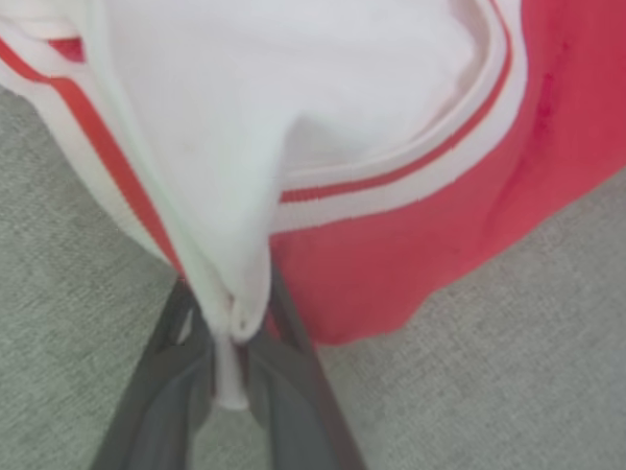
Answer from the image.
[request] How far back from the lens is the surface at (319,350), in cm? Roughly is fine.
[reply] 14 centimetres.
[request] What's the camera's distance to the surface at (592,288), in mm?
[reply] 156 millimetres.
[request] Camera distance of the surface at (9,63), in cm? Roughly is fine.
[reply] 11 centimetres.
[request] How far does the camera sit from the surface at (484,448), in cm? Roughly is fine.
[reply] 15 centimetres.
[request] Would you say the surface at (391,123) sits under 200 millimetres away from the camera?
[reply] Yes.
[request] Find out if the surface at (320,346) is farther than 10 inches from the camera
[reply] No.
